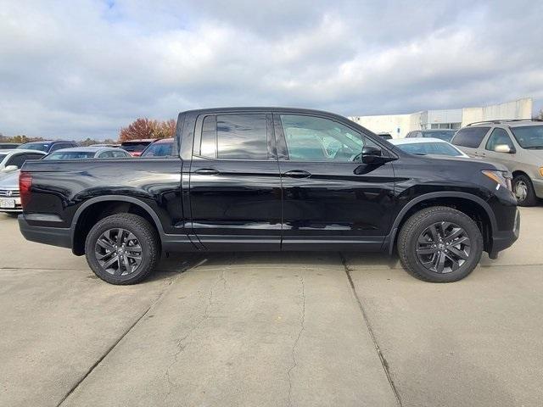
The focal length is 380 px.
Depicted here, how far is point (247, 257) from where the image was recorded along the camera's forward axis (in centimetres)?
502

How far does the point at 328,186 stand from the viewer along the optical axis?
13.0ft

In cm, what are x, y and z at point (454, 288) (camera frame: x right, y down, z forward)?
(189, 88, 396)

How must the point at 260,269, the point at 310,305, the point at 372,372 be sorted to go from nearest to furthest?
the point at 372,372 < the point at 310,305 < the point at 260,269

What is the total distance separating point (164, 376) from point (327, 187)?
2.31m

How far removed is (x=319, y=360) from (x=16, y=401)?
198 centimetres

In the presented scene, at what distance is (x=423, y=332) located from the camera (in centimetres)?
311

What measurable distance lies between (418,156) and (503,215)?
3.52 ft

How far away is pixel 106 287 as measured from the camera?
4195 mm

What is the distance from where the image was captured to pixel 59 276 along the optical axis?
4.56 m

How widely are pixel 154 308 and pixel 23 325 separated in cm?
111

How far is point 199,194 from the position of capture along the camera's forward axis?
4012 mm

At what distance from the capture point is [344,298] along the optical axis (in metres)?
3.78

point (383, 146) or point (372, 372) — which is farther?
point (383, 146)

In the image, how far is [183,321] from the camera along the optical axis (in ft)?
11.0

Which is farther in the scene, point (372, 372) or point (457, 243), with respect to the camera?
point (457, 243)

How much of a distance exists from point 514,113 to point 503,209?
35199 mm

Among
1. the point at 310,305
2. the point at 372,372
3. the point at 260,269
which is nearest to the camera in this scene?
the point at 372,372

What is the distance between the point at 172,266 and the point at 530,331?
379cm

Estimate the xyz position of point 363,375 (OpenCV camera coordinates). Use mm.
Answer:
(624, 1164, 2598)

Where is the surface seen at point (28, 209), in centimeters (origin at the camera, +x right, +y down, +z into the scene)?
(-267, 6, 420)

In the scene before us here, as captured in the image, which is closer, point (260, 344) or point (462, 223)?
point (260, 344)

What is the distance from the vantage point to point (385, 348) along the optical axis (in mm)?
2906
